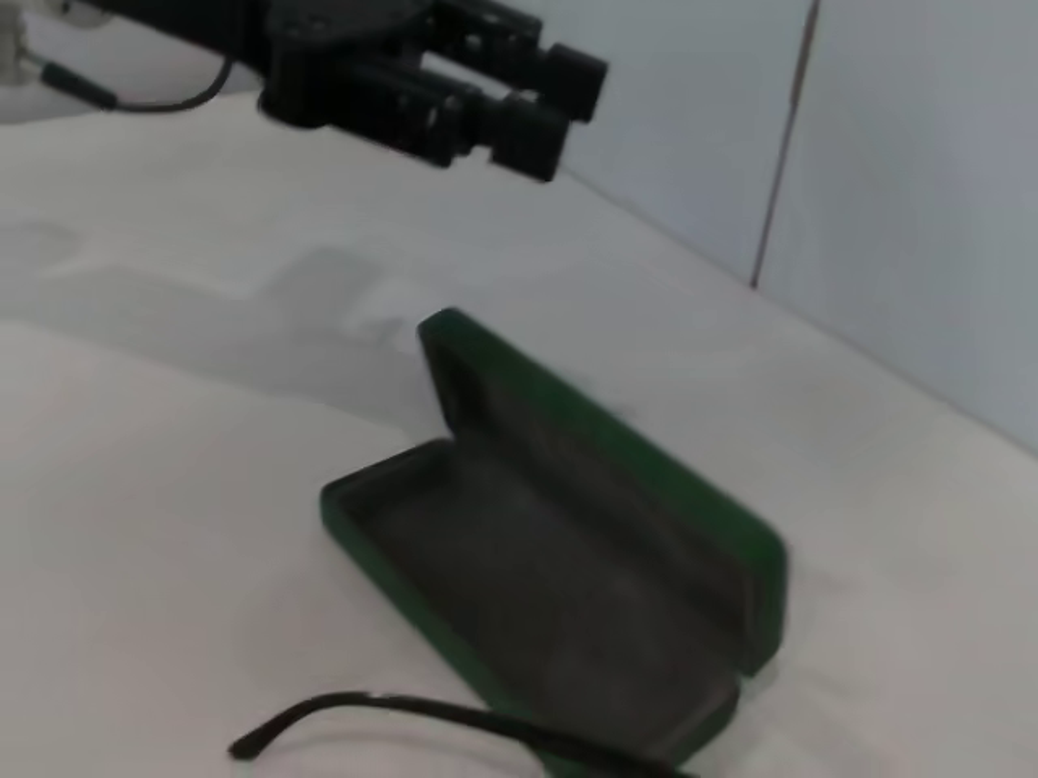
How far is the case from where the picture was taken? A rough figure will do.
13 inches
Check whether the width of the case is under 5 inches. Yes or no?
yes
